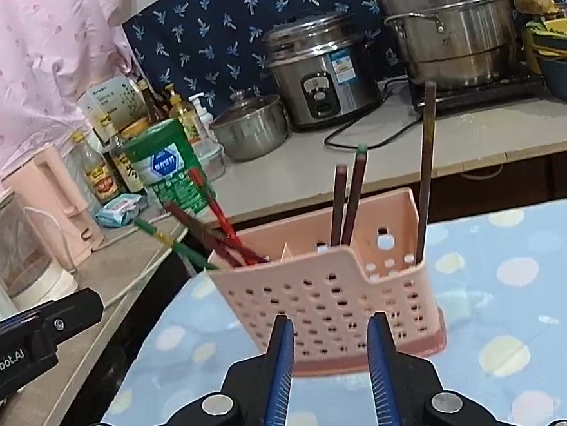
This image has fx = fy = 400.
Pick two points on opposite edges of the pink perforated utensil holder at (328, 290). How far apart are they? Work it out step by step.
Real size ≈ 15.7 cm
Opposite edges: (306, 214), (344, 372)
Size in pixels = sqrt((344 - 306)^2 + (372 - 214)^2) = 163 px
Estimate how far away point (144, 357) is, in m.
0.494
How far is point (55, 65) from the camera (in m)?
0.847
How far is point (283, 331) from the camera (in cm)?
11.2
